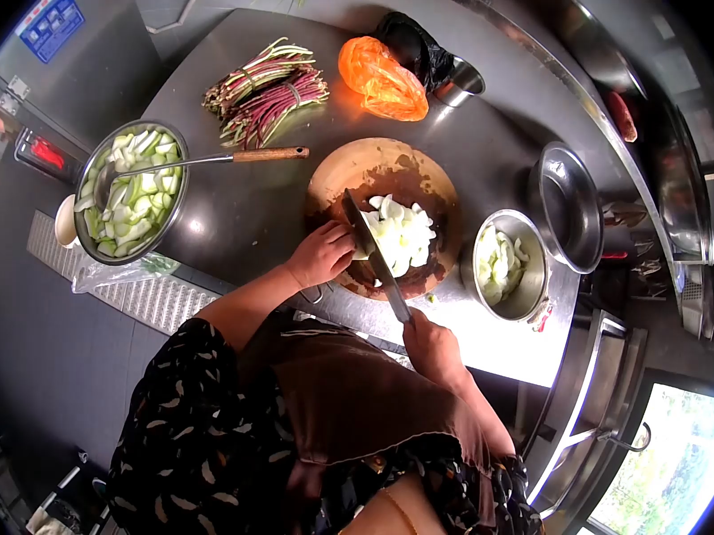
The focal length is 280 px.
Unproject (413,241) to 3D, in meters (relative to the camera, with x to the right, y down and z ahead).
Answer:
(0.108, -0.051, 0.515)

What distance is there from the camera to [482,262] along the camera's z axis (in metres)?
0.576

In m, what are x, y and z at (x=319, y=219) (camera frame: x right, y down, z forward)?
(-0.067, -0.088, 0.488)

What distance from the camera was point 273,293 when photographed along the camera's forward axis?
1.310ft

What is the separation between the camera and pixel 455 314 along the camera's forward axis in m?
0.601

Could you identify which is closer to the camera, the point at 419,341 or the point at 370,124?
the point at 419,341

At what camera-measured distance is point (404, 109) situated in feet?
1.919

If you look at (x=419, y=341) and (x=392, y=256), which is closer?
(x=419, y=341)

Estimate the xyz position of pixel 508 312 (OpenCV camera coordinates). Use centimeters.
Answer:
(39.6, 11.2, 62.8)

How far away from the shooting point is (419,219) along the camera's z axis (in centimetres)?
52.3

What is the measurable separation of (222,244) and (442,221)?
445 millimetres

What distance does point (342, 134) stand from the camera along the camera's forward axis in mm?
564

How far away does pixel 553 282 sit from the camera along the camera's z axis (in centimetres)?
70.0

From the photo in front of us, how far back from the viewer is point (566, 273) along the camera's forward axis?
0.730m

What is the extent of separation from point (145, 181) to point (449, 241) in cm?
60.1

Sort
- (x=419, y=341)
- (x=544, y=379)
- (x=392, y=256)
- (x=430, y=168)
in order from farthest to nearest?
1. (x=544, y=379)
2. (x=430, y=168)
3. (x=392, y=256)
4. (x=419, y=341)

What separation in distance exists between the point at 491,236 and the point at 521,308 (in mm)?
201

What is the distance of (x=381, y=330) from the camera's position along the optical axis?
0.553 metres

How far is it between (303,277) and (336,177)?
20.7cm

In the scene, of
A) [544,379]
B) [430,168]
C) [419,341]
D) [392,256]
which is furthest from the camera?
[544,379]

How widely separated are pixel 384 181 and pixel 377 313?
0.871 ft

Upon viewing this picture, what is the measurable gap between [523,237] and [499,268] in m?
0.113
